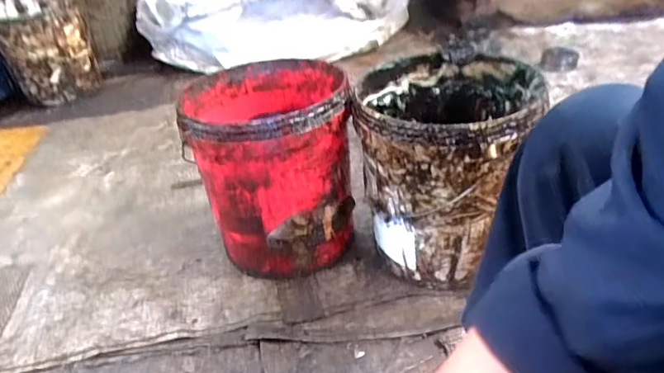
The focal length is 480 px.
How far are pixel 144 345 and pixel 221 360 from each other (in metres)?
0.140

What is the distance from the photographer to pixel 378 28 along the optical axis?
68.17 inches

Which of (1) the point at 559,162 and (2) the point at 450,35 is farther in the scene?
(2) the point at 450,35

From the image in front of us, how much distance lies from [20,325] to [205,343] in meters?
0.358

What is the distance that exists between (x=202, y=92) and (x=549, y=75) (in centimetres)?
104.9

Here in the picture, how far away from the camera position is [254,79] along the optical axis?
0.991 m

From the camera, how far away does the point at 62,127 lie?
1.587 metres

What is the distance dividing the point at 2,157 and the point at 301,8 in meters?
1.141

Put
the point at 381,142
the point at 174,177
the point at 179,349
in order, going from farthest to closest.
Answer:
the point at 174,177 → the point at 179,349 → the point at 381,142

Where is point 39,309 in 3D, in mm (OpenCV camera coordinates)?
(-543, 227, 897)

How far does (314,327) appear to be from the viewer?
0.807 m

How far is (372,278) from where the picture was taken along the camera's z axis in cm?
89.0

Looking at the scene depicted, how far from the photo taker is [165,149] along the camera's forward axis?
142.8 centimetres

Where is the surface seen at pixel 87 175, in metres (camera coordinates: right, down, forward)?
(-0.650, -0.030, 1.288)

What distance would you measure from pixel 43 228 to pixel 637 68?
1.681m

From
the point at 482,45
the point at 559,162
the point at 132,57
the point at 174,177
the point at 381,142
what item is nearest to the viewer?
the point at 559,162

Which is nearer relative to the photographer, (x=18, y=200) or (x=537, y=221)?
(x=537, y=221)

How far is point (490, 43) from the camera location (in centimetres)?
165.9

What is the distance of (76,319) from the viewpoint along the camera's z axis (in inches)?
33.98

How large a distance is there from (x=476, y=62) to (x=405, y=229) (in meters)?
0.327

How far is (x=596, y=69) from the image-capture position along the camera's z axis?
4.794ft

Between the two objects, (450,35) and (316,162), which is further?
(450,35)

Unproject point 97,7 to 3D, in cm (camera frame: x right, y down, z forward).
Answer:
(-99.7, -76.5, 205.8)
